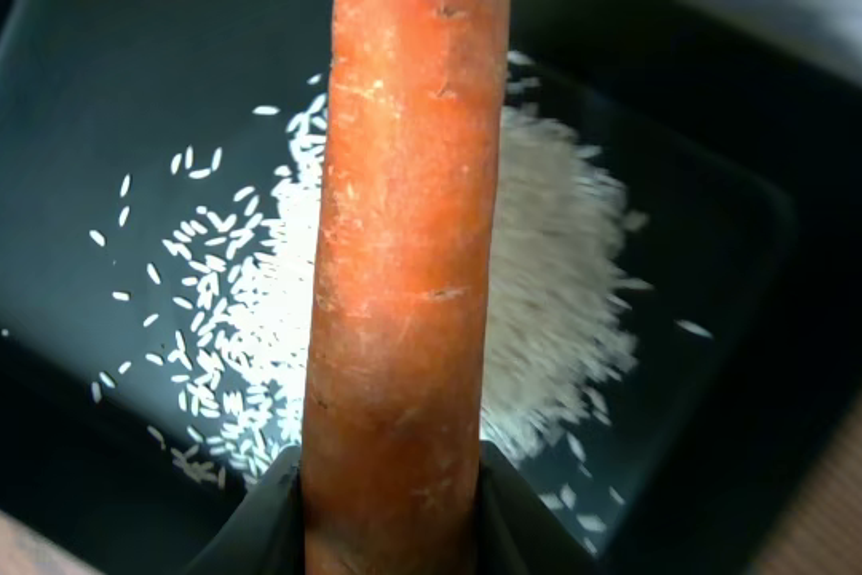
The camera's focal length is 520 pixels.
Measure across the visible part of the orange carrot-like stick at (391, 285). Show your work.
Actual span ≈ 2.5 cm
Edges: (316, 281), (486, 292)
Apparent span = √((486 − 316)² + (292 − 281)²) = 170 px
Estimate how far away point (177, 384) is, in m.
0.169
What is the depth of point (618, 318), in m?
0.152
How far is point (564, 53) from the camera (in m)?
0.145
